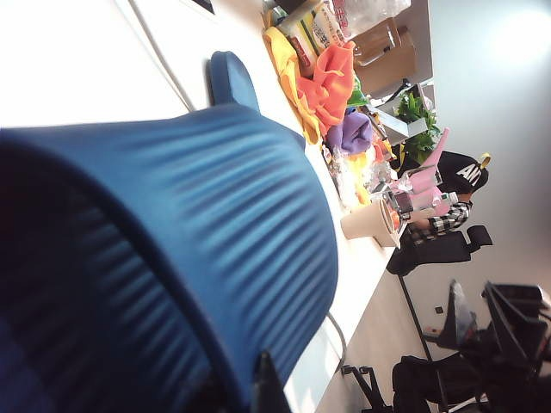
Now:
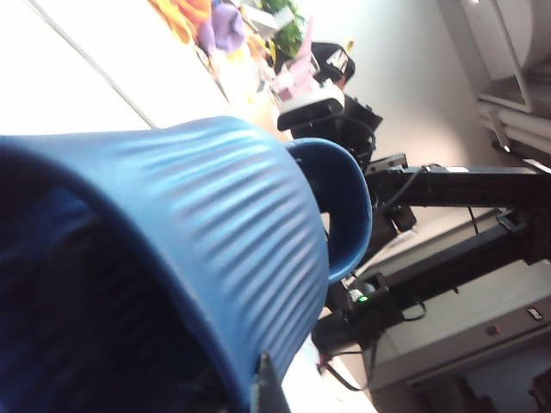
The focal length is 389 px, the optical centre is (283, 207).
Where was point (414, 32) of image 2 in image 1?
out of view
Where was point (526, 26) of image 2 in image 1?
out of view
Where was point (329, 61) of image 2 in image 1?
[459, 173]
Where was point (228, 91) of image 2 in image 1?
[342, 188]
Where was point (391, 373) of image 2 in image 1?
out of view
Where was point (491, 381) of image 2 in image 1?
out of view
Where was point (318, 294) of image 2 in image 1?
moved
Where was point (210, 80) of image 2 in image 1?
[328, 176]
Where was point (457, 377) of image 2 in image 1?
out of view
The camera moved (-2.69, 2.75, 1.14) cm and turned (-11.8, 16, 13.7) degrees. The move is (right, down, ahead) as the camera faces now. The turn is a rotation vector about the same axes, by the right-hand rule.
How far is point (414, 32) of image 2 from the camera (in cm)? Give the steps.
In image 1: out of view, so can't triangulate
Estimated depth: about 283.0 cm
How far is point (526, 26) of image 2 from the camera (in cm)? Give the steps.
In image 1: out of view, so can't triangulate
Estimated depth: about 218.9 cm
